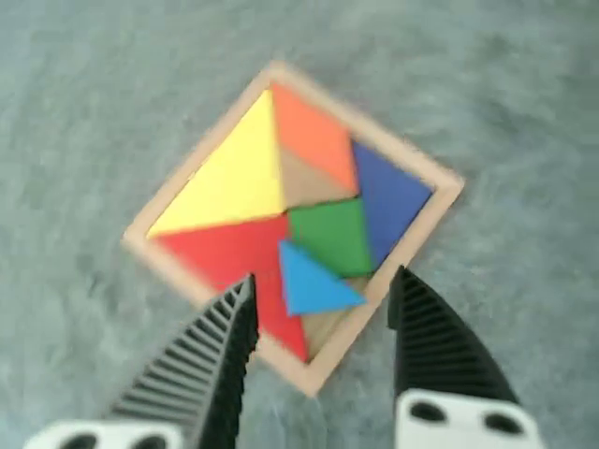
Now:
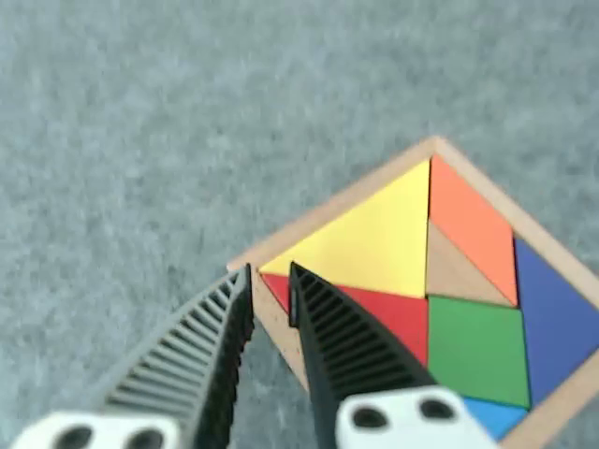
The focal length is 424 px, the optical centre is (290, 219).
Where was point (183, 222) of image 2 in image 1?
[75, 212]
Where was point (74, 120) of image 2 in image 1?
out of view
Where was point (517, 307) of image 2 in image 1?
[358, 195]
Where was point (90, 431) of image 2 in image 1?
on the gripper
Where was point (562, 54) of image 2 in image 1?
out of view
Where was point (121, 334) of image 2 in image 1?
[58, 320]
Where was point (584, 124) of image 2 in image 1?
out of view
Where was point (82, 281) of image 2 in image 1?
[12, 288]
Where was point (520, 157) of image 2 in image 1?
[352, 55]
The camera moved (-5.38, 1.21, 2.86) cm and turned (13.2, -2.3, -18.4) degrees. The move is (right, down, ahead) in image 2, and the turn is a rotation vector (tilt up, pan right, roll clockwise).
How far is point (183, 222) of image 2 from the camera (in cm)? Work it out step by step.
Match in image 1: (75, 212)
Lens distortion: small
Without the rotation = (75, 212) rotated by (-13.2, 2.3, 18.4) degrees = (92, 244)
Disparity in x = 92 - 183 = -91 px
Pixels from centre = 92 - 290 = -198 px
Depth = (focal length * move right - pixels from centre * move ahead) / disparity = (424 * (-5.38) - (-198) * 2.86) / (-91) = (-2281.12 - (-566.28)) / (-91) = -1714.84 / (-91) = 18.8 cm
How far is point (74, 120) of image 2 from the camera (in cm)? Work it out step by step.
Match in image 1: out of view, so can't triangulate
Depth ~ 22.3 cm
